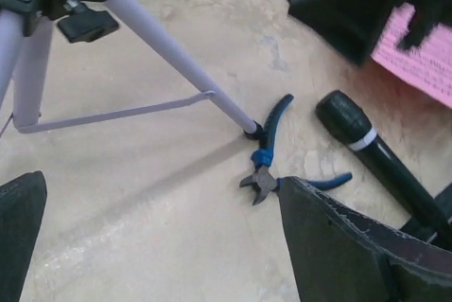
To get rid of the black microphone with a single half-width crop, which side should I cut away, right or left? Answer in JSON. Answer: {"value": "right"}
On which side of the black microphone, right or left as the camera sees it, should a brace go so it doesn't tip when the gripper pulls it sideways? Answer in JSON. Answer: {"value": "left"}
